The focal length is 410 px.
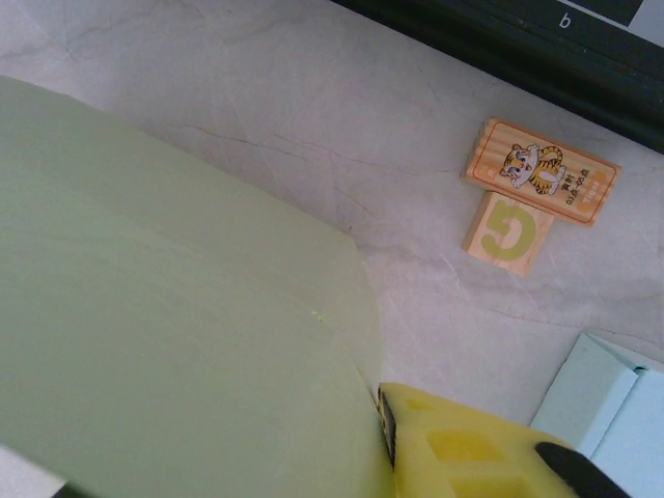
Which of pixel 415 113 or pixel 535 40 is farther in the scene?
pixel 415 113

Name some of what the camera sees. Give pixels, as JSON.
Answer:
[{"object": "green paper", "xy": [177, 310]}]

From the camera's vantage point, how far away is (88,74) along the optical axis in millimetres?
211

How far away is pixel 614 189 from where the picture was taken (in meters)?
0.188

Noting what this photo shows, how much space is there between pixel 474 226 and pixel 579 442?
10.0 cm

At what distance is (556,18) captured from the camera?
145 millimetres

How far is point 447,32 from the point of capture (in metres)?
0.177

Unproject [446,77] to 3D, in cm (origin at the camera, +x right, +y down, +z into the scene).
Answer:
(5.6, -8.1, 19.0)

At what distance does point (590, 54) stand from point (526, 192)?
2.23 inches

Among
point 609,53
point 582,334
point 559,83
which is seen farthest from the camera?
point 582,334

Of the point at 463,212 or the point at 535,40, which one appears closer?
the point at 535,40

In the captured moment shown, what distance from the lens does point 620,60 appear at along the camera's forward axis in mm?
144

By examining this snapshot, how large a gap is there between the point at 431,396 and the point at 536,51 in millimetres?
136

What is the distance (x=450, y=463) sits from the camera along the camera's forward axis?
0.197 ft

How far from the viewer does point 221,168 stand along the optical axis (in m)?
0.209

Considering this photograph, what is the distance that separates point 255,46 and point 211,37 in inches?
0.92

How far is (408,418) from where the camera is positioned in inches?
2.84

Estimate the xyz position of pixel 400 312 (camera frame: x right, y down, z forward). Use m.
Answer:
(0.038, 0.032, 0.209)
